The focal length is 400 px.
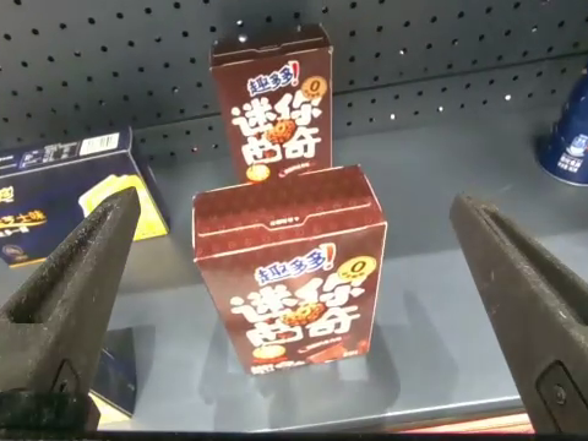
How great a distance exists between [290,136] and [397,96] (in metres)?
0.149

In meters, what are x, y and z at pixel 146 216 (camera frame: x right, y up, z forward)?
(-0.131, 0.004, 0.356)

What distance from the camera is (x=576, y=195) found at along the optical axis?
0.388 metres

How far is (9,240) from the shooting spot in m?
0.337

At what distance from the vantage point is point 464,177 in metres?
0.411

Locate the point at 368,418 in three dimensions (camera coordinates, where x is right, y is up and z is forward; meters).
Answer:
(0.049, -0.131, 0.272)

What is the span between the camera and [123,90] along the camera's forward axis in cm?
37.4

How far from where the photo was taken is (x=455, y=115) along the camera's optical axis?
1.514 ft

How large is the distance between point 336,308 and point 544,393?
153mm

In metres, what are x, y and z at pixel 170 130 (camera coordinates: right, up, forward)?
(-0.127, 0.094, 0.416)

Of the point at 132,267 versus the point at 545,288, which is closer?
the point at 545,288

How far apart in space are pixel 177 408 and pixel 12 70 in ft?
1.035

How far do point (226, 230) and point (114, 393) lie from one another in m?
0.152

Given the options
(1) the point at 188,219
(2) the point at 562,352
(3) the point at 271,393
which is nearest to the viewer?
(2) the point at 562,352

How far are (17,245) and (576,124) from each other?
0.491m

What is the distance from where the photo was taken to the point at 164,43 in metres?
0.349

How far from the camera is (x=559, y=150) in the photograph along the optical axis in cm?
38.5

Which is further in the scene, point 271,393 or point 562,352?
point 271,393

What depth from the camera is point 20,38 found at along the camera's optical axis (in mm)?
320

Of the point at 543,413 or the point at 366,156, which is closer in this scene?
the point at 543,413

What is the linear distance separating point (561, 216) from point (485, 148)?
0.327ft

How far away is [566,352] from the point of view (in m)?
0.077

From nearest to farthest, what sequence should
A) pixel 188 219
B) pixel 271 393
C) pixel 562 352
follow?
pixel 562 352 < pixel 271 393 < pixel 188 219
